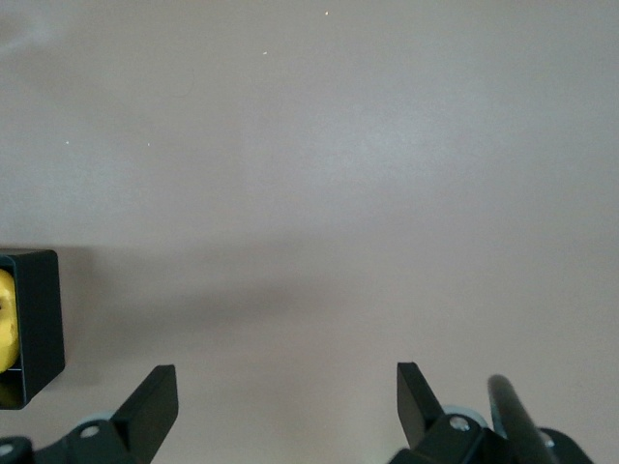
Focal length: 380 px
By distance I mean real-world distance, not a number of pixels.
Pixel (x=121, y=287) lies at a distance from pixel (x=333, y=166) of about 421 mm.
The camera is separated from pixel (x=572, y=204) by 602 mm.
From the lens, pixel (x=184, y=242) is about 636 mm away.
